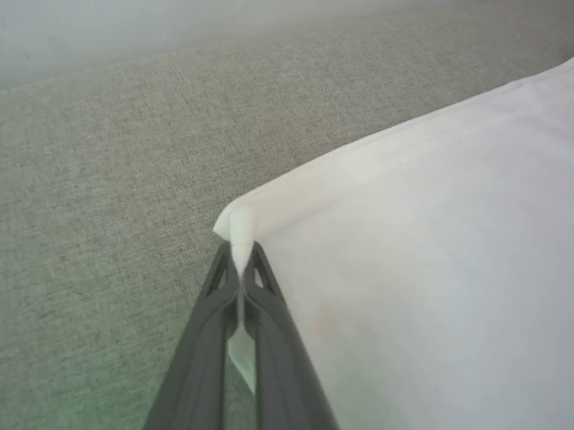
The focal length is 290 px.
Looking through the camera, the spot at pixel x=247, y=147 is about 5.3 inches away.
From the camera's viewpoint, the closer of the spot at pixel x=367, y=64 and the spot at pixel x=62, y=135 is the spot at pixel x=62, y=135.
In camera coordinates, the spot at pixel x=321, y=56 has a depth of 6.8 inches.
The spot at pixel x=421, y=200 has a depth from the camera of 5.6 inches.
